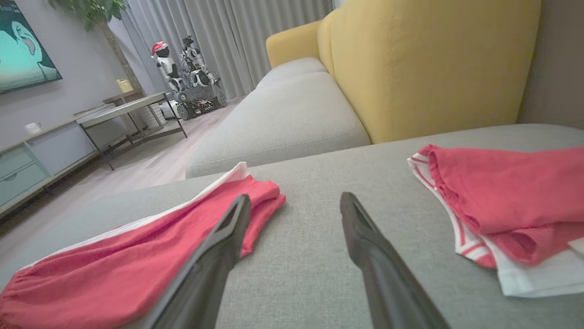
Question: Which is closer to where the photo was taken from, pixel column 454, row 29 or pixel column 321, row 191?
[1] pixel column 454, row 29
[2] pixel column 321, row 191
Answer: [2] pixel column 321, row 191

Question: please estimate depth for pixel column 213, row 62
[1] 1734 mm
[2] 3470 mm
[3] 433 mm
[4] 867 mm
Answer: [2] 3470 mm

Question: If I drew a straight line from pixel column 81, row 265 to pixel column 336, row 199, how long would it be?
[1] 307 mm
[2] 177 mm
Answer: [1] 307 mm

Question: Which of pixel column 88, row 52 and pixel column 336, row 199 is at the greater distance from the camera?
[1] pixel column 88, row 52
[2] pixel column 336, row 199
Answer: [1] pixel column 88, row 52

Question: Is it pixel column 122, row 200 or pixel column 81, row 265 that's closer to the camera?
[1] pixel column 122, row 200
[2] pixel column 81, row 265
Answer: [2] pixel column 81, row 265

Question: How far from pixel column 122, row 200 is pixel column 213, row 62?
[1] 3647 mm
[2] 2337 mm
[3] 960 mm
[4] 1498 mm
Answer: [1] 3647 mm

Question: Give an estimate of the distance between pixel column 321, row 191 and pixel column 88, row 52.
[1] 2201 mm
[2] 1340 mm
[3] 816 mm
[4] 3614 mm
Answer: [4] 3614 mm

